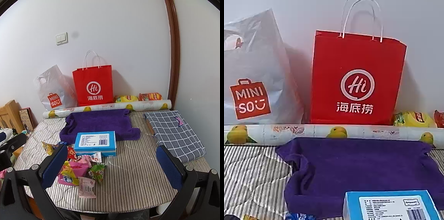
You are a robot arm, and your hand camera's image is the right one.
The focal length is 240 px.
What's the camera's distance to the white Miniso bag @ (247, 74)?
About 52.2 cm
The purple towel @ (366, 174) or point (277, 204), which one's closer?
Point (277, 204)
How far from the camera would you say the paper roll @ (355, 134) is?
About 59.0 cm
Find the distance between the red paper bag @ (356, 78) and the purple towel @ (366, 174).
About 23.7 cm
